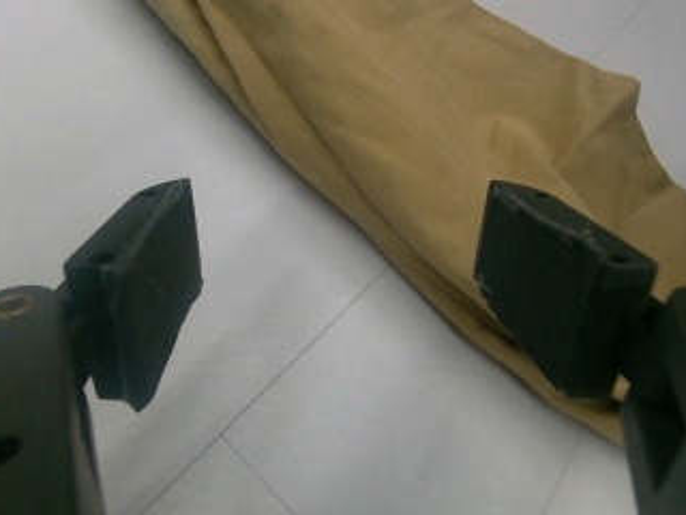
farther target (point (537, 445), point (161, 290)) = point (537, 445)
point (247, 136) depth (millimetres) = 190
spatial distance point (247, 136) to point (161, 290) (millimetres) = 116
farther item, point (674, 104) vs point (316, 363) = point (674, 104)
